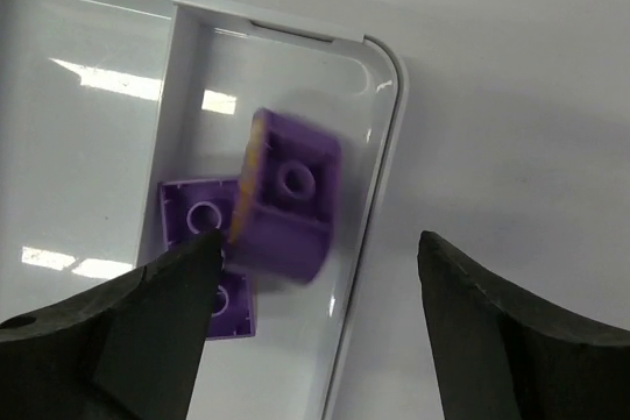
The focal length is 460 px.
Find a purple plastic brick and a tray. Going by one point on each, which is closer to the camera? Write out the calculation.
Purple plastic brick: at (282, 228), depth ≈ 16.6 cm
Tray: at (104, 91), depth ≈ 18.8 cm
Comparison: 16.6 < 18.8
Answer: purple plastic brick
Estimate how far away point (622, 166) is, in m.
0.211
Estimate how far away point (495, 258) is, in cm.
21.3
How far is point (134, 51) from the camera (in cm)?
18.6
